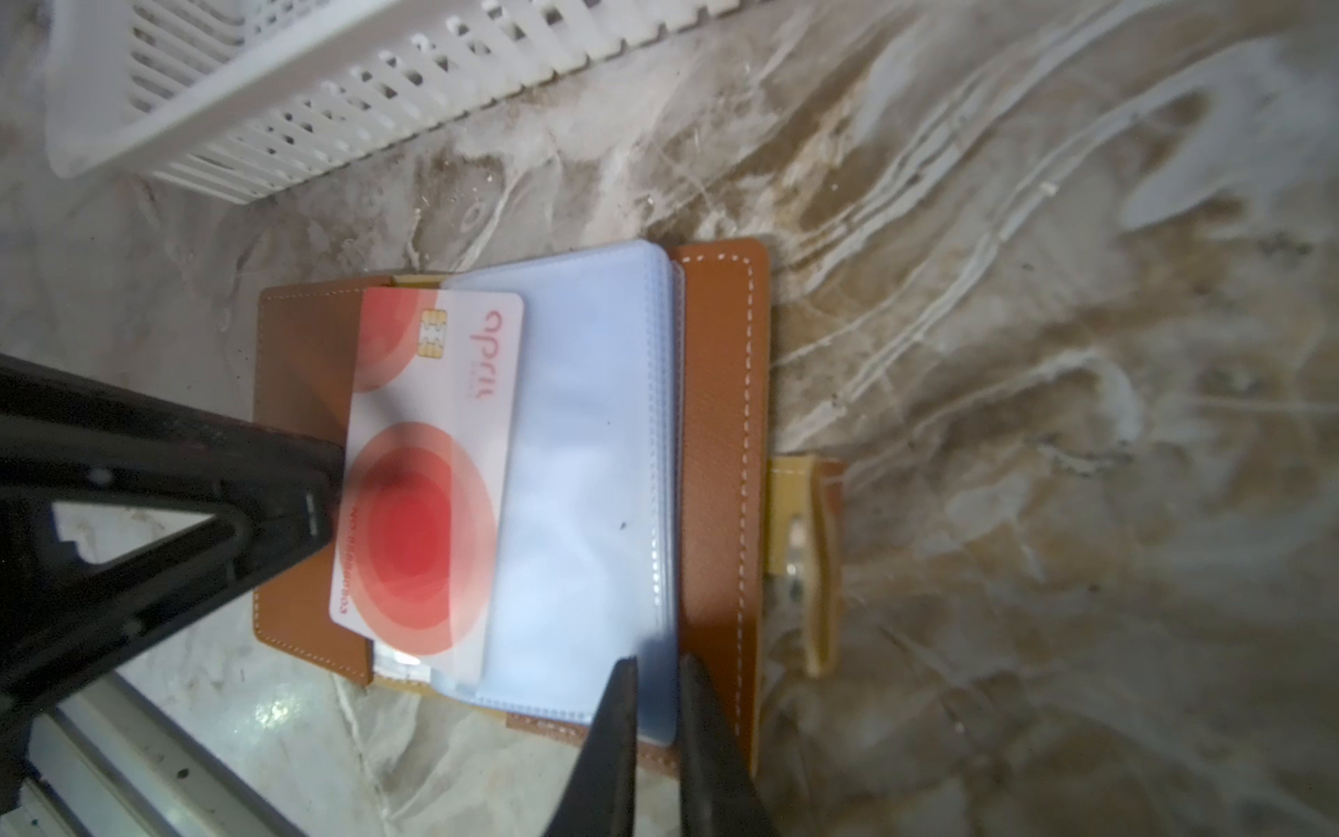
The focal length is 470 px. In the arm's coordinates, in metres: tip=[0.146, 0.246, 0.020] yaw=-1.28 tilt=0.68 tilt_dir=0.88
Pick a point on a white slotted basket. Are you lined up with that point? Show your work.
White slotted basket: at (326, 88)
Spot straight below the gripper: (653, 683)
Offset right in the image ≈ -0.071 m
Offset up in the image ≈ 0.122 m
Image right, in the arm's axes = (cos(yaw), sin(yaw)) = (cos(-1.28), sin(-1.28)) = (0.287, -0.958)
Image up, in the arm's axes = (-sin(yaw), cos(yaw)) = (0.958, 0.287)
Move = offset right · image right + offset up · image up = -0.071 · (0.287, -0.958) + 0.122 · (0.958, 0.287) = (0.096, 0.103) m
Goal = tip + move = (0.146, 0.246) + (0.096, 0.103) = (0.242, 0.349) m
Distance to move = √(0.096² + 0.103²) = 0.141 m
Lined up (within 0.02 m)? 0.141 ≥ 0.02, so no
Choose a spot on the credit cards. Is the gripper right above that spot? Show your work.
Credit cards: at (427, 465)
Spot straight below the gripper: (653, 683)
Offset right in the image ≈ -0.054 m
Offset up in the image ≈ 0.040 m
Image right, in the arm's axes = (cos(yaw), sin(yaw)) = (cos(-1.28), sin(-1.28)) = (0.287, -0.958)
Image up, in the arm's axes = (-sin(yaw), cos(yaw)) = (0.958, 0.287)
Move = offset right · image right + offset up · image up = -0.054 · (0.287, -0.958) + 0.040 · (0.958, 0.287) = (0.023, 0.063) m
Goal = tip + move = (0.146, 0.246) + (0.023, 0.063) = (0.169, 0.309) m
Distance to move = √(0.023² + 0.063²) = 0.067 m
Lined up (within 0.02 m)? 0.067 ≥ 0.02, so no
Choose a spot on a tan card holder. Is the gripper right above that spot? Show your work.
Tan card holder: at (716, 434)
Spot straight below the gripper: (653, 683)
Offset right in the image ≈ 0.014 m
Offset up in the image ≈ 0.046 m
Image right, in the arm's axes = (cos(yaw), sin(yaw)) = (cos(-1.28), sin(-1.28)) = (0.287, -0.958)
Image up, in the arm's axes = (-sin(yaw), cos(yaw)) = (0.958, 0.287)
Move = offset right · image right + offset up · image up = 0.014 · (0.287, -0.958) + 0.046 · (0.958, 0.287) = (0.048, 0.000) m
Goal = tip + move = (0.146, 0.246) + (0.048, 0.000) = (0.194, 0.246) m
Distance to move = √(0.048² + 0.000²) = 0.048 m
Lined up (within 0.02 m)? 0.048 ≥ 0.02, so no
